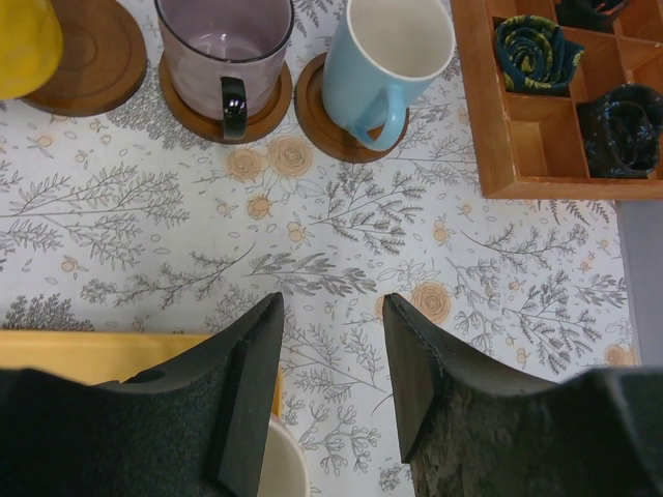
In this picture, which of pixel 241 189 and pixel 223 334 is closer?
pixel 223 334

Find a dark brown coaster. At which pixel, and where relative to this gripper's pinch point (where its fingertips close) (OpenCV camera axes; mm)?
[275, 109], offset (-51, -142, 198)

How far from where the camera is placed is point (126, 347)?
288mm

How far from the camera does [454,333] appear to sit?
0.370 m

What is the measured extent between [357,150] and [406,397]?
0.945ft

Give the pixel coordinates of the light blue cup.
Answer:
[383,57]

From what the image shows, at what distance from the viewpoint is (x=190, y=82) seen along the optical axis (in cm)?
28.4

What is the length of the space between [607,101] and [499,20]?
0.428 ft

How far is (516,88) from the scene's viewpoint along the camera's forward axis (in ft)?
1.236

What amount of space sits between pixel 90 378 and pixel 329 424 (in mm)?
178

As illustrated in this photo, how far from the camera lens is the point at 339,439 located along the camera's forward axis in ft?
1.059

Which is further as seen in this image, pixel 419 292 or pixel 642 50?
pixel 642 50

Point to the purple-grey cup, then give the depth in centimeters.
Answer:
(223, 42), 34.0 centimeters

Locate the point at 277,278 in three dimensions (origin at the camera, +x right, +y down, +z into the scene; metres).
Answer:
(-0.047, 0.020, 0.332)

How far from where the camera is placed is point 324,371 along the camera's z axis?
0.329 metres

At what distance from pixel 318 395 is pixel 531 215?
0.932 ft

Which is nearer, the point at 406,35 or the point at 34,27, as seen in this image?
the point at 34,27

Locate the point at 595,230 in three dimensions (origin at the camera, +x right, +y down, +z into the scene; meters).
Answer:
(0.288, -0.025, 0.444)

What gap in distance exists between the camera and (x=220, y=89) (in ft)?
0.910

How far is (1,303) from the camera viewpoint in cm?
27.4
